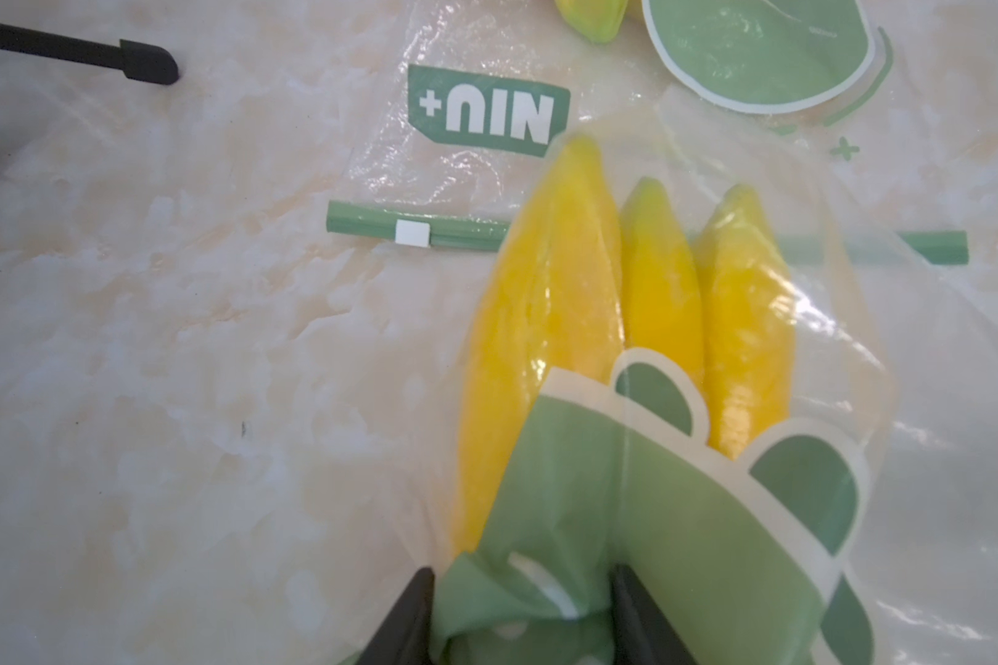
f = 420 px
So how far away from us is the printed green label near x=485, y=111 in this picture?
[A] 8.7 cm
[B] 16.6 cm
B

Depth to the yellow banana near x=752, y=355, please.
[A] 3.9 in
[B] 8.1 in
A

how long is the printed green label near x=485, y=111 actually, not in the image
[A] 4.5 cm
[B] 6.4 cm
B

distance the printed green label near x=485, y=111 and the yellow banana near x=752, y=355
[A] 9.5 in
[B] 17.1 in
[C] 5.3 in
C

